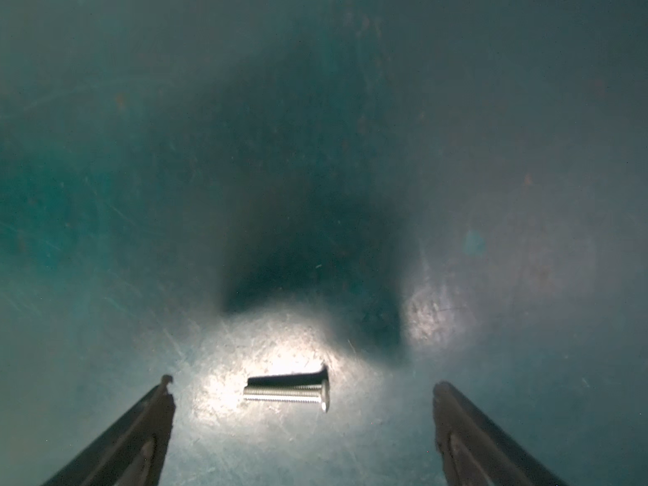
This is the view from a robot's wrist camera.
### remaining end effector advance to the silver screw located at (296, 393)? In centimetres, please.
2.1 cm

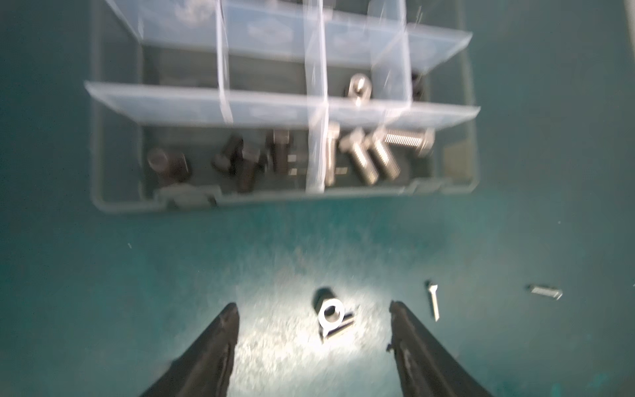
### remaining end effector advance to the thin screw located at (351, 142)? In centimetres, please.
14.1 cm

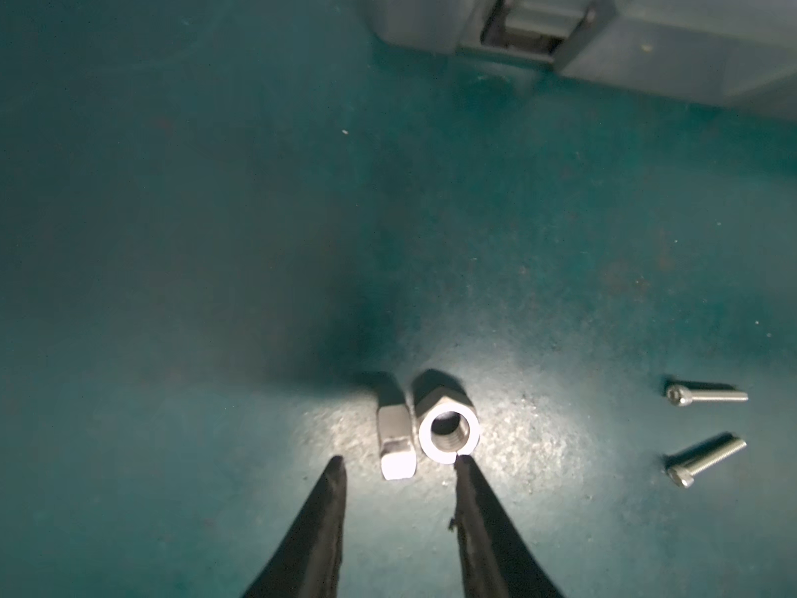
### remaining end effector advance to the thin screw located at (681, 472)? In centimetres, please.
3.4 cm

